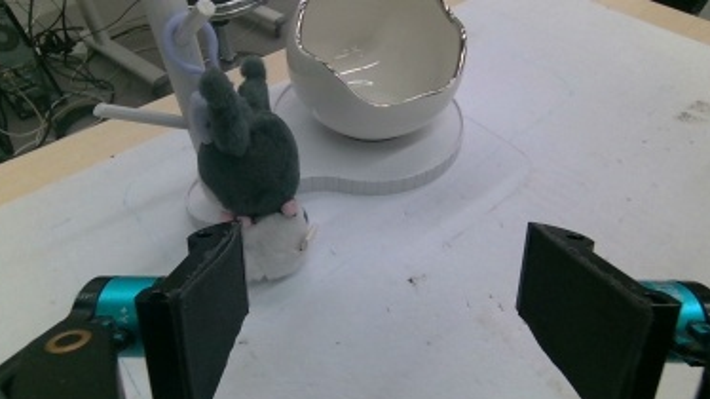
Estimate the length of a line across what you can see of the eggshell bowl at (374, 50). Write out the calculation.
Real size ≈ 12.6 cm
Opposite edges: (289, 70), (462, 70)
Size in pixels = 462 - 289 = 173 px
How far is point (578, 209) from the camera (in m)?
0.314
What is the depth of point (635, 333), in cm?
6.8
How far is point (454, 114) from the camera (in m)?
0.362
